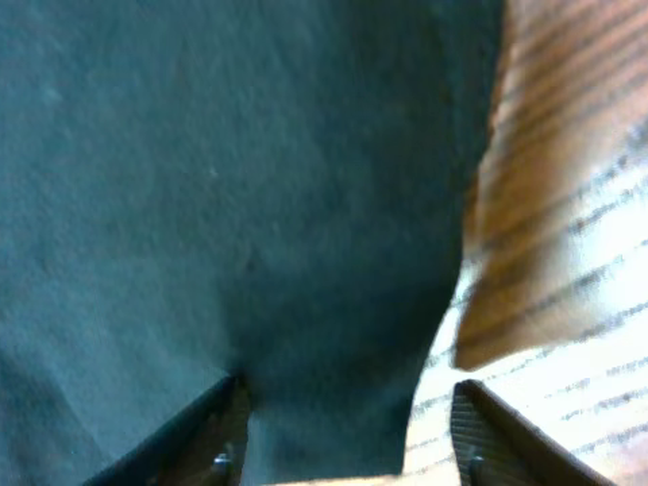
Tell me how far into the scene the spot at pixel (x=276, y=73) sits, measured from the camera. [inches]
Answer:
3.1 in
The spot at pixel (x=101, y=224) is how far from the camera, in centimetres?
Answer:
10.0 cm
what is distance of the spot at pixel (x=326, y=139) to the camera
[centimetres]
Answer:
8.0 cm
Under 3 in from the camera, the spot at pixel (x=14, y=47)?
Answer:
no
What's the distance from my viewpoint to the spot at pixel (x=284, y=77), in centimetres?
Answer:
7.8 cm
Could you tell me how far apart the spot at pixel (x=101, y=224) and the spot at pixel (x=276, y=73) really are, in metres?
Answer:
0.054 m
